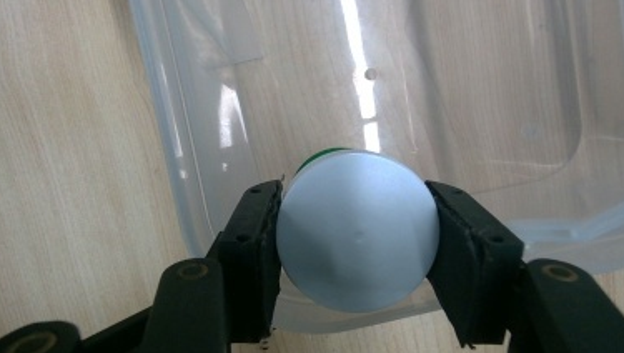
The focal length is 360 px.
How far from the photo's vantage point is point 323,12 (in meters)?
0.19

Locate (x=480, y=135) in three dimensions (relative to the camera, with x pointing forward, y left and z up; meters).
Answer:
(0.193, -0.091, 0.022)

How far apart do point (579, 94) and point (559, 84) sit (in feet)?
0.04

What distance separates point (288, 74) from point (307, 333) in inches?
5.51

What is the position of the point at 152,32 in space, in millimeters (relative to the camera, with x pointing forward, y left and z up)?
(186, 81, 73)

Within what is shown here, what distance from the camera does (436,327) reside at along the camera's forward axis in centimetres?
19.8

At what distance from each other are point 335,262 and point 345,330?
131 millimetres

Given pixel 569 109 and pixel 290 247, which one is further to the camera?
pixel 569 109

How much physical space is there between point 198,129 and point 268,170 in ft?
0.14

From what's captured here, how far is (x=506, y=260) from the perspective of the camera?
6.7 cm

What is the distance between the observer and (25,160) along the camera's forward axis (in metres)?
0.19

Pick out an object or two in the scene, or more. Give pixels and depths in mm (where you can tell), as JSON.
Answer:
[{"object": "wooden counter", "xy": [52, 137], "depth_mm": 188}, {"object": "clear plastic bin", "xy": [501, 87]}]

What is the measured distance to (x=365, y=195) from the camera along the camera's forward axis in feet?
0.27

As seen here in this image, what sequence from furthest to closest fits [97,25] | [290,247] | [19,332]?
[97,25]
[290,247]
[19,332]

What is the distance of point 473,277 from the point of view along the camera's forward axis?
70mm

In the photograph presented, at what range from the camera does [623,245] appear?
0.650ft

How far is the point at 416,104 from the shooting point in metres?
0.19

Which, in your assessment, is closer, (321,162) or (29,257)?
(321,162)
